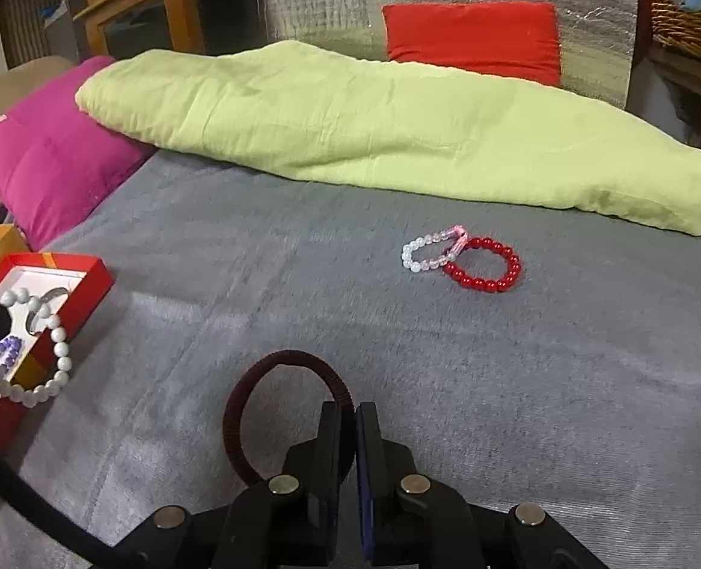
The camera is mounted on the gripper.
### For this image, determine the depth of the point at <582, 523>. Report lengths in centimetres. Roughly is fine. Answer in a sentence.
The point at <582, 523> has a depth from the camera of 13 centimetres.

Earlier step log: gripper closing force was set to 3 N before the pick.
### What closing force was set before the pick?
3 N

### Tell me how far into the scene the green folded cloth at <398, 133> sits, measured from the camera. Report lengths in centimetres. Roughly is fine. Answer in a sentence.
The z-distance from the camera to the green folded cloth at <398, 133> is 38 centimetres.

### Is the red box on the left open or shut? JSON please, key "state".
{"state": "open"}

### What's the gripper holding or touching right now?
a dark brown hair tie

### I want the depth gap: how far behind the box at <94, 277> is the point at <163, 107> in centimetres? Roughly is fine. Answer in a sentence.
Seen from the camera, the point at <163, 107> lies further off than the box at <94, 277> by about 13 centimetres.

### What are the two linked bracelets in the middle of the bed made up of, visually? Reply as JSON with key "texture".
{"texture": "round beads"}

